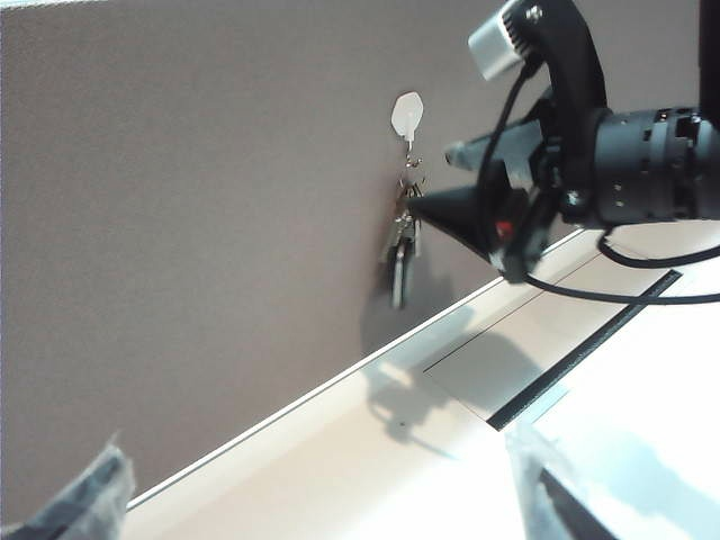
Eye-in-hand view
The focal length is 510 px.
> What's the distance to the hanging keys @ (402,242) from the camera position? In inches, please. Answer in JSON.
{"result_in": 17.3}
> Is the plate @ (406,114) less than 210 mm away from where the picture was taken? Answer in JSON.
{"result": false}
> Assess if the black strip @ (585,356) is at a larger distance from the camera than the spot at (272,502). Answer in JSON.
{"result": true}
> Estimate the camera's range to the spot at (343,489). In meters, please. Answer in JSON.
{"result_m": 0.403}
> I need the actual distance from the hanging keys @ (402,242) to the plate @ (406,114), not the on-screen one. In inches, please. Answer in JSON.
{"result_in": 4.3}
